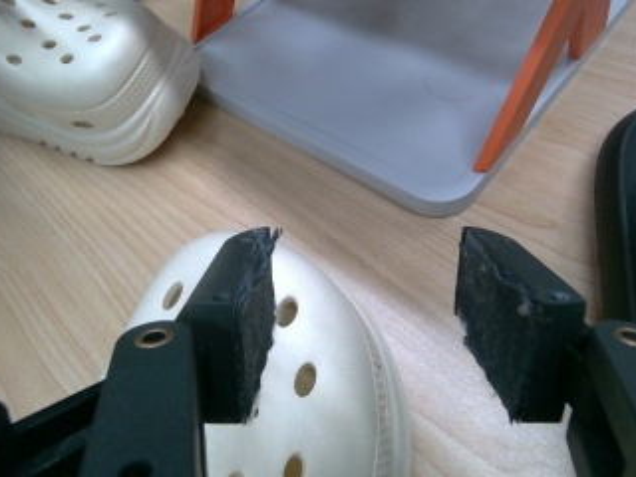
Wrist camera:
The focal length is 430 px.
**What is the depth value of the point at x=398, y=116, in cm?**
About 24.9 cm.

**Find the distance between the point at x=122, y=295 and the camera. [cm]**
About 22.6 cm.

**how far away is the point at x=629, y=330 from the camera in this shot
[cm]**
About 6.6 cm.

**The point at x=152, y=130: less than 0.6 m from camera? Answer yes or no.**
Yes.

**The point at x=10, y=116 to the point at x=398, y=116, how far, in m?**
About 0.245 m.

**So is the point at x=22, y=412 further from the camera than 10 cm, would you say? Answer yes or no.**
Yes.

